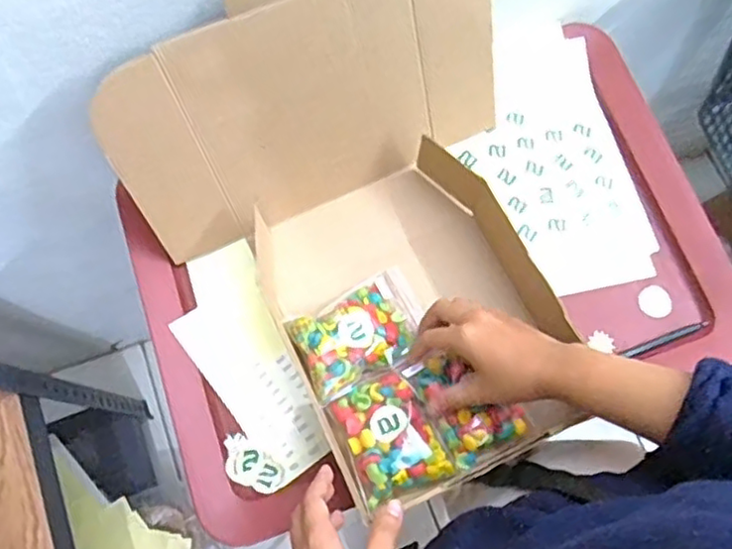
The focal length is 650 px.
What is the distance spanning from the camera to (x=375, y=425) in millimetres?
534

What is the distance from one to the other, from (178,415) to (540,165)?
415 mm

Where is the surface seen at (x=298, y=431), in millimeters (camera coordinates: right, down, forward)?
(-60, 139, 579)

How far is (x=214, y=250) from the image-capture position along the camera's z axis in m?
0.622

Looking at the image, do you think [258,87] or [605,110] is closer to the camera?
[258,87]

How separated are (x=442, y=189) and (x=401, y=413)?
0.223 m

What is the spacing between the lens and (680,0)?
761 millimetres

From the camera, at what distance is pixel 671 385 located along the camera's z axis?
15.97 inches

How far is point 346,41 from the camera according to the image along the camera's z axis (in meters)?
0.524

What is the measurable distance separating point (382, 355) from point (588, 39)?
39.1 cm

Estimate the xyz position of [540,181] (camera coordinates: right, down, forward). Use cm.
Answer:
(17.2, -9.2, 64.0)

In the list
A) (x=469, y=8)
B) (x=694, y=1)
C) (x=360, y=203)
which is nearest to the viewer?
(x=469, y=8)

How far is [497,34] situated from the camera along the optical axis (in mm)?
628

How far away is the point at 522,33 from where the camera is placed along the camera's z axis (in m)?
0.635

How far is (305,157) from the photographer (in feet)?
1.929

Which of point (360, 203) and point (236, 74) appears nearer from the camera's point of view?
point (236, 74)

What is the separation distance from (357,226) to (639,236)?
0.896ft

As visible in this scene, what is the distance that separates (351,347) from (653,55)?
0.613m

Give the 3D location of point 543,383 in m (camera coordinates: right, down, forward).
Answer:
(0.125, 0.077, 0.460)

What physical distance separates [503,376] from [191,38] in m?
0.336

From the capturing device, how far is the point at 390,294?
0.595 metres

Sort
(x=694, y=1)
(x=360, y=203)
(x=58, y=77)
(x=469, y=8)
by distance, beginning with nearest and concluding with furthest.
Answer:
(x=58, y=77), (x=469, y=8), (x=360, y=203), (x=694, y=1)

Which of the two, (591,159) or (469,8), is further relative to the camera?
(591,159)
